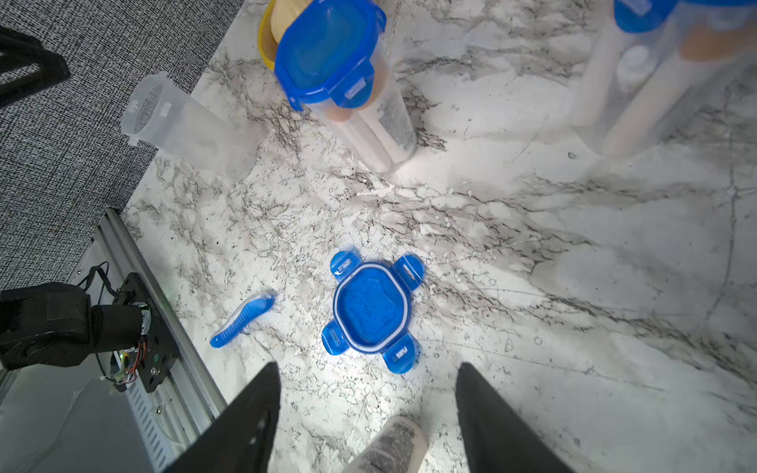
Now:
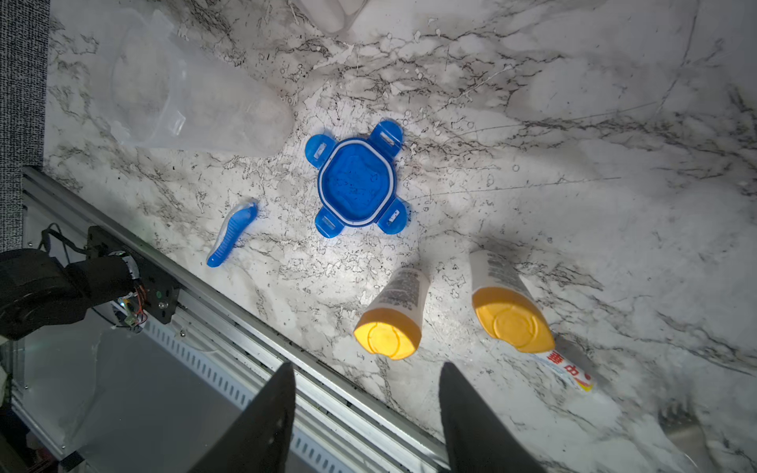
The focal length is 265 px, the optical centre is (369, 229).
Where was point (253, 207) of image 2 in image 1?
[270, 299]
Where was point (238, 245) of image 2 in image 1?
[245, 332]
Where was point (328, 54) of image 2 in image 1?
[371, 187]
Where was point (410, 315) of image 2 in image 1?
out of view
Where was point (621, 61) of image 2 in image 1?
[654, 263]
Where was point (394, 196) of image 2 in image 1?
[405, 331]
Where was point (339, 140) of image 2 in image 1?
[364, 260]
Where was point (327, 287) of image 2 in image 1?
[316, 411]
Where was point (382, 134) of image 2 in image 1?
[405, 266]
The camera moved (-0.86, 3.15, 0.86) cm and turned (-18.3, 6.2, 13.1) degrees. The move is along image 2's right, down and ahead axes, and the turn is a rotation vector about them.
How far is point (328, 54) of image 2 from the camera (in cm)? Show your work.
In image 1: (371, 187)
Lens distortion: small, but non-square pixels can throw off triangulation
Depth ≈ 27.7 cm
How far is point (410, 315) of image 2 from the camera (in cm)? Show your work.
In image 1: out of view, so can't triangulate
Depth ≈ 17.9 cm
